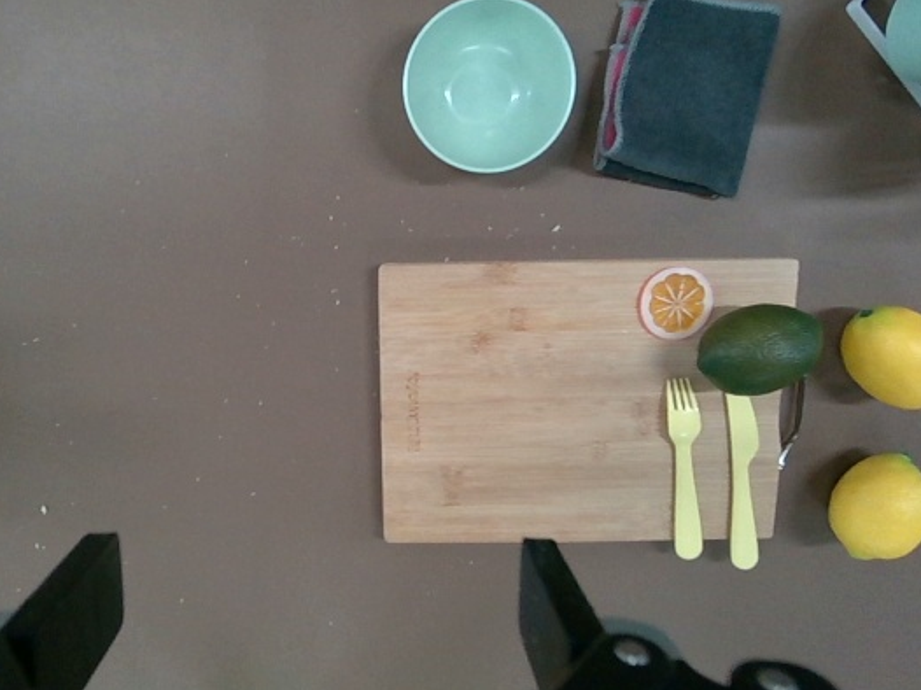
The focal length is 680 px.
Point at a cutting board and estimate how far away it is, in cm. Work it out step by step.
Location: (526, 422)
Endpoints: (587, 260), (592, 541)
Span in pixels = √((592 - 587)² + (541 - 260)²) = 281 px
Physical span ≈ 23.8 cm
Depth = focal length × physical span / span in pixels = 680 × 23.8 / 281 = 57.6 cm
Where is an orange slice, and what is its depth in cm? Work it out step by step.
Location: (676, 296)
Endpoints: (639, 302), (711, 302)
Span in pixels = 711 - 639 = 72 px
Physical span ≈ 5.6 cm
Depth = focal length × physical span / span in pixels = 680 × 5.6 / 72 = 52.9 cm
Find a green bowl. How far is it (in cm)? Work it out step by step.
Location: (491, 77)
Endpoints: (403, 84), (575, 84)
Span in pixels = 575 - 403 = 172 px
Physical span ≈ 11.9 cm
Depth = focal length × physical span / span in pixels = 680 × 11.9 / 172 = 47.0 cm
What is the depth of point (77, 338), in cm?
56.9
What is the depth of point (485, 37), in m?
0.489
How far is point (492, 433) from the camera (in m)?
0.555
